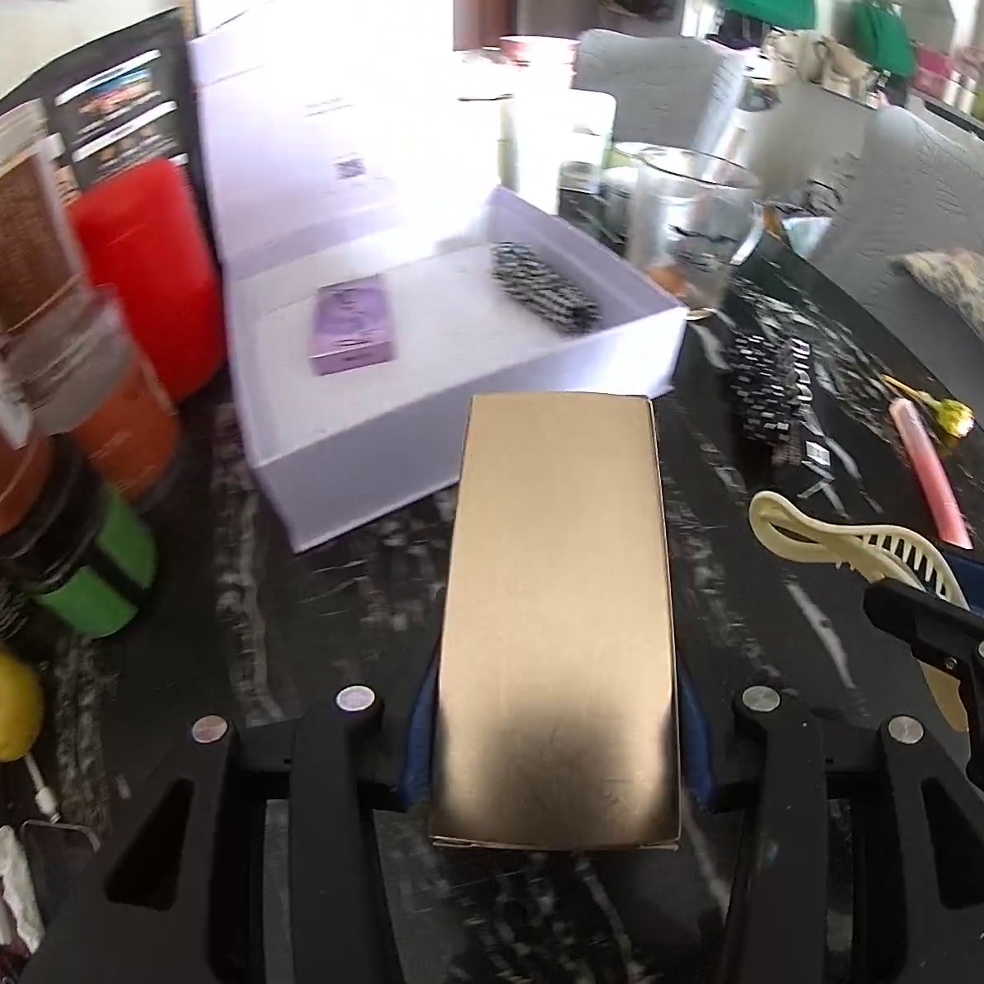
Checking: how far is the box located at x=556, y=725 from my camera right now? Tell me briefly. That's 8.2 centimetres.
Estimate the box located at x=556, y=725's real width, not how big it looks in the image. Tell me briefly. That'd be about 4.4 centimetres.
